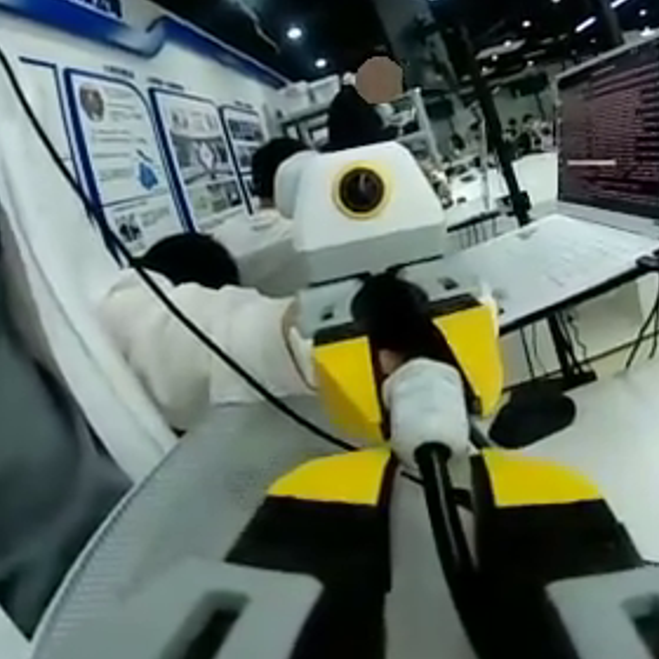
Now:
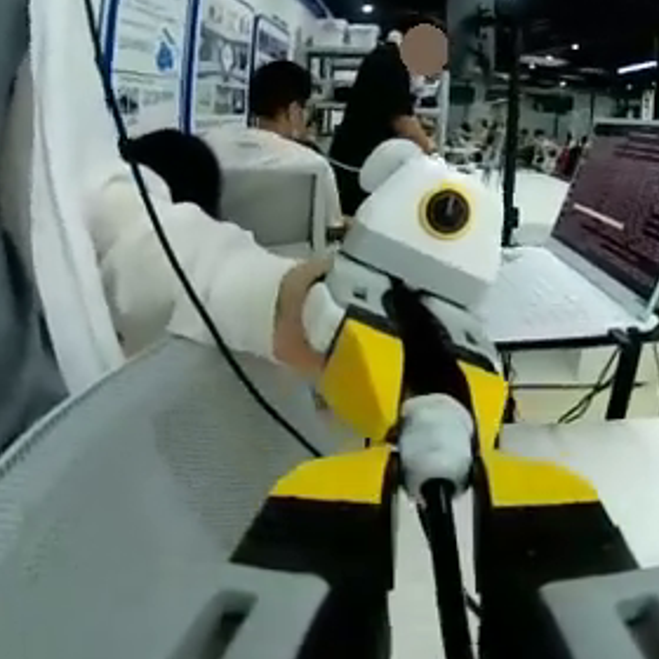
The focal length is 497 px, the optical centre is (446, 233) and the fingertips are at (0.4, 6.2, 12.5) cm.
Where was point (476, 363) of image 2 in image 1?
[455, 309]
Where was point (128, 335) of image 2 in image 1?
[182, 417]
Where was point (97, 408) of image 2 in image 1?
[167, 484]
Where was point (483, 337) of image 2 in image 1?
[464, 279]
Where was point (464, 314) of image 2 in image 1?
[437, 264]
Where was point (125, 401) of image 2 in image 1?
[192, 472]
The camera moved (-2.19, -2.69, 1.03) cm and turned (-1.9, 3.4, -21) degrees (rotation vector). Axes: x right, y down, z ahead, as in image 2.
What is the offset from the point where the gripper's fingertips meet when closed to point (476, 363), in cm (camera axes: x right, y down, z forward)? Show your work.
Match in image 1: (455, 309)
Lens distortion: small
With the camera's turn undone = (455, 309) rotated by (1.9, -3.4, 21) degrees = (401, 286)
Shift in y = 286 - 363 = -77 px
Pixels from centre = 286 - 233 = 53 px
Depth = (focal length * move down - pixels from centre * move ahead) / shift = (497 * (-2.69) - 53 * 1.03) / (-77) = (-1336.93 - 54.59) / (-77) = -1391.52 / (-77) = 18.1 cm
Right of the camera ~ 1.1 cm
Down from the camera ~ 4.9 cm
Offset = (right, down, depth) - fingertips = (1.1, 4.9, 18.1) - (0.4, 6.2, 12.5) = (0.7, -1.3, 5.6) cm
Would closing now pinch that exact spot? no
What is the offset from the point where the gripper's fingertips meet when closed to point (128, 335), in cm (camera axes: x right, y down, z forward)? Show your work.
Match in image 1: (182, 417)
Lens distortion: too large to triangulate
Depth by eye ~ 27.0 cm
Right of the camera ~ -20.7 cm
Down from the camera ~ 6.6 cm
Offset = (right, down, depth) - fingertips = (-20.7, 6.6, 27.0) - (0.4, 6.2, 12.5) = (-21.1, 0.4, 14.5) cm
Would closing now pinch that exact spot? no
